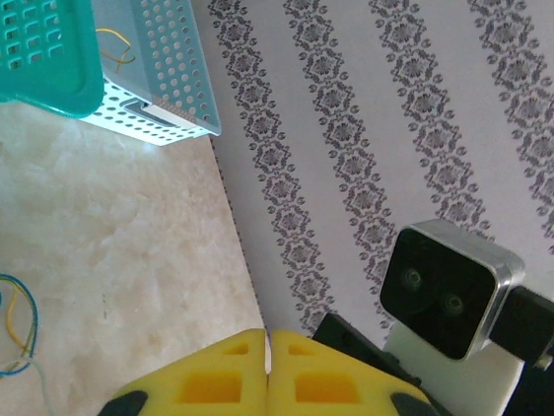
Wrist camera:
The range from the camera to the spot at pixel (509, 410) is 190 mm.
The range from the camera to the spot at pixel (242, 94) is 705 mm.
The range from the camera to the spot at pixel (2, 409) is 222 mm.
